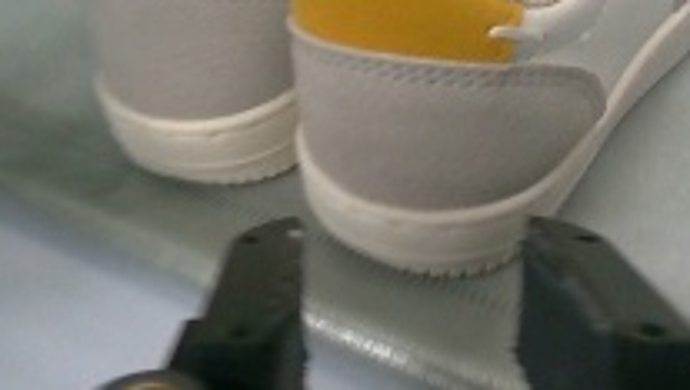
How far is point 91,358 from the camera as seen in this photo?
0.15m

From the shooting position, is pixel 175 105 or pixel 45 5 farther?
pixel 45 5

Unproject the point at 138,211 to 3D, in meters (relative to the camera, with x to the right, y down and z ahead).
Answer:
(-0.051, 0.004, 0.181)

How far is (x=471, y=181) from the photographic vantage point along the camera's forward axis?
139 mm

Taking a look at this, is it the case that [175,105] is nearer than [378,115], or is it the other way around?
[378,115]

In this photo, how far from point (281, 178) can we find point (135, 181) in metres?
0.04

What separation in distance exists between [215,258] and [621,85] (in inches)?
3.82

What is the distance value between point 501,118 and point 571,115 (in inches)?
0.69

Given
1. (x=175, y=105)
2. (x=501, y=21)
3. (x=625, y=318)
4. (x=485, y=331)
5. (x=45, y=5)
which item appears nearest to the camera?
(x=625, y=318)

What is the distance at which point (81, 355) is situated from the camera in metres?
0.16

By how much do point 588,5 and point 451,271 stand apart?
0.190 ft

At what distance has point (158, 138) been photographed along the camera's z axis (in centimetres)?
17.2

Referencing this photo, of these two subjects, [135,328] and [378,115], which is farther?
[135,328]

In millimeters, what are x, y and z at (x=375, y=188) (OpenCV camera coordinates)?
(6, -1, 143)

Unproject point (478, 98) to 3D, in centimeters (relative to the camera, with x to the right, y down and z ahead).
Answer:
(2.3, -1.7, 12.8)

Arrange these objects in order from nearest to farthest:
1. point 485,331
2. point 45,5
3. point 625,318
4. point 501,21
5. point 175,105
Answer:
point 625,318 → point 501,21 → point 485,331 → point 175,105 → point 45,5

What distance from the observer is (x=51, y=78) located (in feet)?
0.73

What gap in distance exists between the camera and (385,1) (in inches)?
4.89

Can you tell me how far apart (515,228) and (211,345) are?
0.264 ft

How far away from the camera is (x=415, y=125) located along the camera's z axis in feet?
0.43

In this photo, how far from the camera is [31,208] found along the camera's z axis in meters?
0.19

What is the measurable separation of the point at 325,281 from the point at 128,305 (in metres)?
0.04

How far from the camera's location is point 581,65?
0.14m
